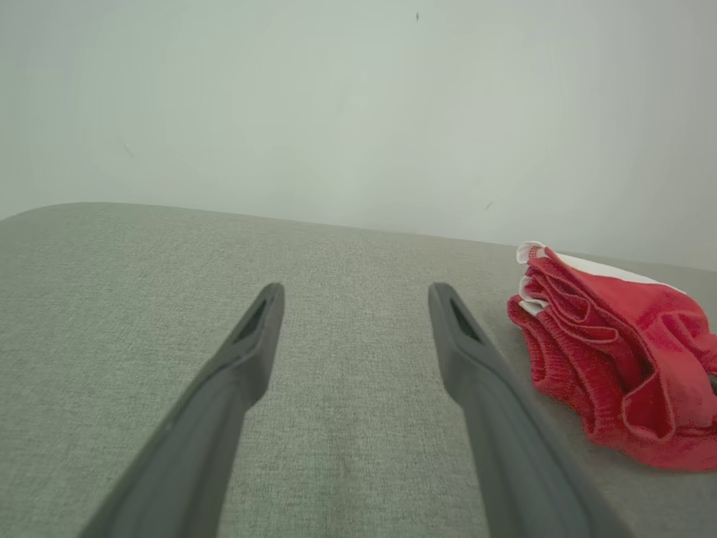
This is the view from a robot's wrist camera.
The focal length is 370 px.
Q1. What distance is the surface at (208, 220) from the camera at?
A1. 37.0 cm.

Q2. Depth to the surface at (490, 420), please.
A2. 6.8 cm.

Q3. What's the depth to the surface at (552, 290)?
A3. 23.0 cm.

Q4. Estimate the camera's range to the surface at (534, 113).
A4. 52.6 cm.

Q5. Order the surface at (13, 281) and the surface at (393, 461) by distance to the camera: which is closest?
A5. The surface at (393, 461).

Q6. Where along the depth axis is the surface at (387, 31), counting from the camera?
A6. 46.0 cm.

